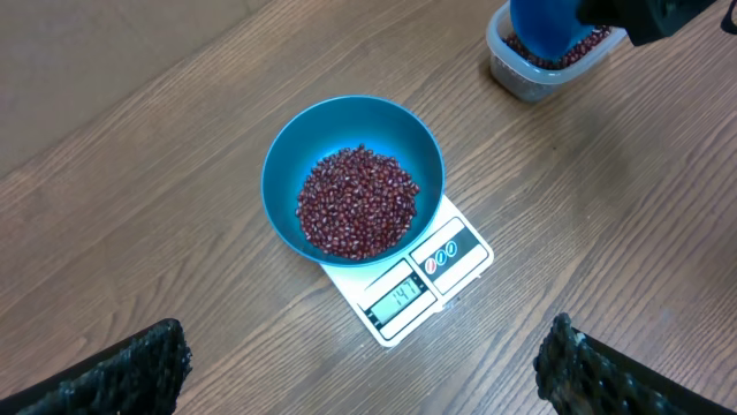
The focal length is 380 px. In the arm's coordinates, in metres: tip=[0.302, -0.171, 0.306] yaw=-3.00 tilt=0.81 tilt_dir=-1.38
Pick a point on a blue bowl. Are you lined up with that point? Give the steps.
Blue bowl: at (351, 120)
Where the gripper would land, going straight down: (385, 345)
Offset right in the image ≈ -0.032 m
Offset up in the image ≈ 0.220 m
Image right, in the arm's axes = (cos(yaw), sin(yaw)) = (cos(-3.00), sin(-3.00)) = (-0.990, -0.141)
Image up, in the arm's axes = (-sin(yaw), cos(yaw)) = (0.141, -0.990)
Move = offset right * image right + offset up * image up = -0.032 * (-0.990, -0.141) + 0.220 * (0.141, -0.990) = (0.063, -0.213) m
New position = tip + move = (0.302, -0.171) + (0.063, -0.213) = (0.365, -0.384) m
Distance to move = sqrt(0.063^2 + (-0.213)^2) = 0.222 m
Lined up (within 0.02 m)? 0.222 >= 0.02, so no
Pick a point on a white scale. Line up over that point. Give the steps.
White scale: at (397, 289)
Where the gripper would land, going straight down: (385, 345)
Offset right in the image ≈ 0.013 m
Offset up in the image ≈ 0.055 m
Image right, in the arm's axes = (cos(yaw), sin(yaw)) = (cos(-3.00), sin(-3.00)) = (-0.990, -0.141)
Image up, in the arm's axes = (-sin(yaw), cos(yaw)) = (0.141, -0.990)
Move = offset right * image right + offset up * image up = 0.013 * (-0.990, -0.141) + 0.055 * (0.141, -0.990) = (-0.005, -0.056) m
New position = tip + move = (0.302, -0.171) + (-0.005, -0.056) = (0.297, -0.227) m
Distance to move = sqrt((-0.005)^2 + (-0.056)^2) = 0.056 m
Lined up to begin with (within 0.02 m)? 0.056 >= 0.02, so no
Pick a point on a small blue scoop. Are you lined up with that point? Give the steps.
Small blue scoop: at (548, 28)
Where the gripper would land, going straight down: (385, 345)
Offset right in the image ≈ 0.169 m
Offset up in the image ≈ 0.299 m
Image right, in the arm's axes = (cos(yaw), sin(yaw)) = (cos(-3.00), sin(-3.00)) = (-0.990, -0.141)
Image up, in the arm's axes = (-sin(yaw), cos(yaw)) = (0.141, -0.990)
Move = offset right * image right + offset up * image up = 0.169 * (-0.990, -0.141) + 0.299 * (0.141, -0.990) = (-0.125, -0.320) m
New position = tip + move = (0.302, -0.171) + (-0.125, -0.320) = (0.177, -0.491) m
Distance to move = sqrt((-0.125)^2 + (-0.320)^2) = 0.344 m
Lined up (within 0.02 m)? 0.344 >= 0.02, so no
